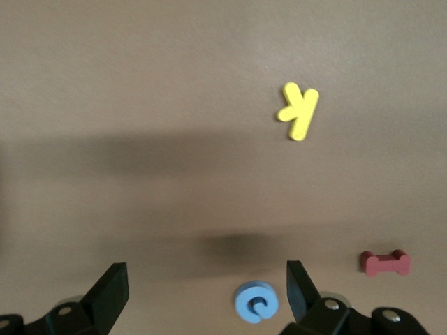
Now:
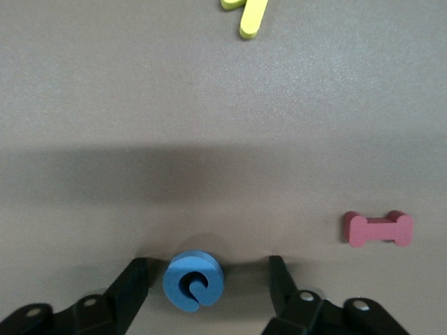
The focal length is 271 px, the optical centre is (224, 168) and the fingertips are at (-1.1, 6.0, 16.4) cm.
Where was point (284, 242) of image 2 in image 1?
[319, 273]
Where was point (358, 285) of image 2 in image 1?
[374, 302]
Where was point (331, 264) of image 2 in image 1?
[353, 288]
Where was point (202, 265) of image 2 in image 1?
[263, 292]
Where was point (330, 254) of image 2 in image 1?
[352, 281]
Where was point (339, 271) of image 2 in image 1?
[358, 292]
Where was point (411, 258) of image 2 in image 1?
[410, 282]
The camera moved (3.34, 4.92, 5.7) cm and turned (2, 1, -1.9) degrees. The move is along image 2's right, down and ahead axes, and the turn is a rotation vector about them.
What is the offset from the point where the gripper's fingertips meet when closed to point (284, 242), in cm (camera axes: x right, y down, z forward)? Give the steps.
Same point in image 1: (319, 273)
Lens distortion: small
Without the rotation = (319, 273) rotated by (-2, -1, 1.9) degrees = (311, 286)
Parallax in y = 286 − 242 = 44 px
Pixels from centre = 286 − 168 = 118 px
Depth = (focal length × move down − pixels from centre × move ahead) ÷ parallax = (271 × 4.92 − 118 × 5.7) ÷ 44 = (1333.32 − 672.6) ÷ 44 = 660.72 ÷ 44 = 15.0 cm
Right of the camera = (x − centre x) × depth ÷ focal length = (284 − 224) × 15.0 ÷ 271 = 3.3 cm
Down from the camera = (y − centre y) × depth ÷ focal length = (242 − 168) × 15.0 ÷ 271 = 4.1 cm
Offset = (right, down, depth) − fingertips = (3.3, 4.1, 15.0) − (-1.1, 6.0, 16.4) = (4.4, -1.9, -1.4) cm
Is that point where the fingertips would close? no
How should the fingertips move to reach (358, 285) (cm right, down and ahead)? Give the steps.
Same point in image 1: (374, 302)
Lens distortion: small
Without the rotation = (374, 302) rotated by (-2, -1, 1.9) degrees = (366, 318)
Parallax in y = 318 − 285 = 33 px
Pixels from centre = 318 − 168 = 150 px
Depth = (focal length × move down − pixels from centre × move ahead) ÷ parallax = (271 × 4.92 − 150 × 5.7) ÷ 33 = (1333.32 − 855) ÷ 33 = 478.32 ÷ 33 = 14.5 cm
Right of the camera = (x − centre x) × depth ÷ focal length = (358 − 224) × 14.5 ÷ 271 = 7.2 cm
Down from the camera = (y − centre y) × depth ÷ focal length = (285 − 168) × 14.5 ÷ 271 = 6.3 cm
Offset = (right, down, depth) − fingertips = (7.2, 6.3, 14.5) − (-1.1, 6.0, 16.4) = (8.3, 0.3, -1.9) cm
Is that point where the fingertips would close? no
